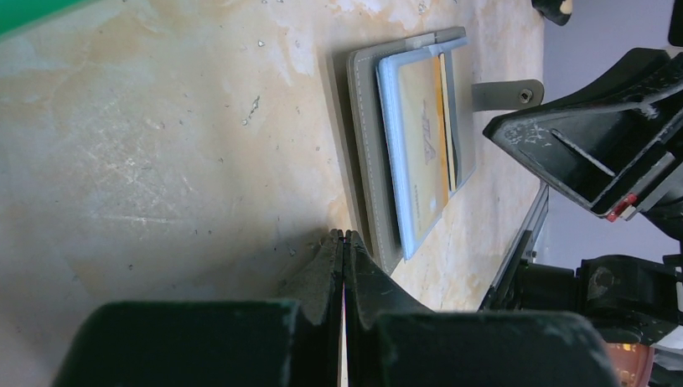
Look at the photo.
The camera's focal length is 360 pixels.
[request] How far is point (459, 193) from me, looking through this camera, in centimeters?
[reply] approximately 28.2 centimeters
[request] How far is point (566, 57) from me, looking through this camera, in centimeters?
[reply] approximately 58.8 centimeters
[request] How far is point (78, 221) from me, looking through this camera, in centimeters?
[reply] approximately 7.9 centimeters
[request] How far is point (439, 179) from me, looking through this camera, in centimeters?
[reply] approximately 20.5 centimeters
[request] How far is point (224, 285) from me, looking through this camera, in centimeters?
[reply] approximately 11.1 centimeters
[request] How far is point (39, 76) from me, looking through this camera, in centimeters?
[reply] approximately 7.2 centimeters
